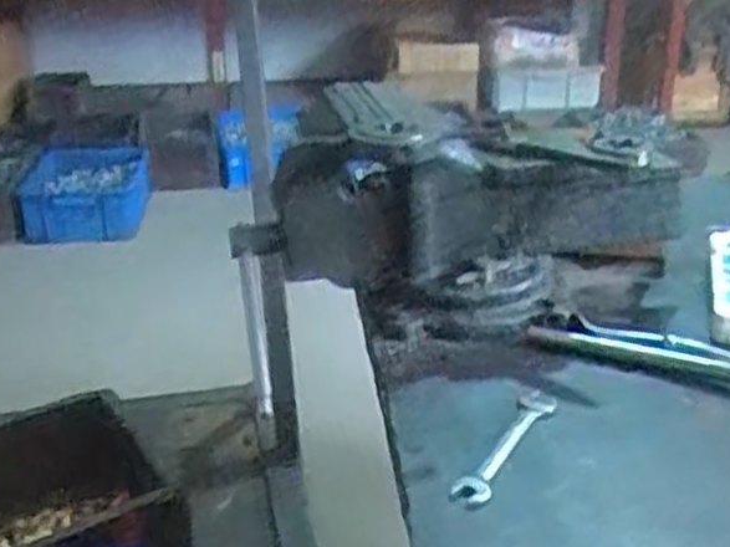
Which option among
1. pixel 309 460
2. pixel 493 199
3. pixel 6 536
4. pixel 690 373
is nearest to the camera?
pixel 690 373

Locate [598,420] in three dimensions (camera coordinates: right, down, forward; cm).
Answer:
(17.9, 11.3, 74.6)

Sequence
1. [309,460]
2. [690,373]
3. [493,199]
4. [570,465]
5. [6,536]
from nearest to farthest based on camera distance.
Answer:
1. [570,465]
2. [690,373]
3. [493,199]
4. [6,536]
5. [309,460]

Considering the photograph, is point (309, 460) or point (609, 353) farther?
point (309, 460)

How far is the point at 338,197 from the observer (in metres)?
0.871

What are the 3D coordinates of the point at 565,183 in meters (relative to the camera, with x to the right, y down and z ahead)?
(0.181, -0.082, 0.882)

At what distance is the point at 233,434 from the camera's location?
1.556m

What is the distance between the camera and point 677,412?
0.763 meters

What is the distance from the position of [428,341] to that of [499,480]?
217 mm

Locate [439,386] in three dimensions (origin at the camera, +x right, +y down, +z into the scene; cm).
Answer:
(6.2, 9.3, 80.7)

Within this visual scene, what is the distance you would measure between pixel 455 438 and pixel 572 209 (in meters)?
0.281

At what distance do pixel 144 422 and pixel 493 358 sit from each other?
2.841ft

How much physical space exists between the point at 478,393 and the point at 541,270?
17.0cm

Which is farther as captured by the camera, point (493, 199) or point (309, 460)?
point (309, 460)

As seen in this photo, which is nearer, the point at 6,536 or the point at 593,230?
the point at 593,230

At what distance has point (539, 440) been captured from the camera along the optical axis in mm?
724

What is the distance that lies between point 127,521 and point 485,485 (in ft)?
2.390

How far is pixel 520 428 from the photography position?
0.736 meters

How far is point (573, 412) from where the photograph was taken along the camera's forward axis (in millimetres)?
757

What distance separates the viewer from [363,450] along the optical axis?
4.526 feet

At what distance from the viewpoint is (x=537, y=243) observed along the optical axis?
91.4 centimetres

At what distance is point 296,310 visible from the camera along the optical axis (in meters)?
1.305

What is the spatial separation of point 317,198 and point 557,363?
252 mm
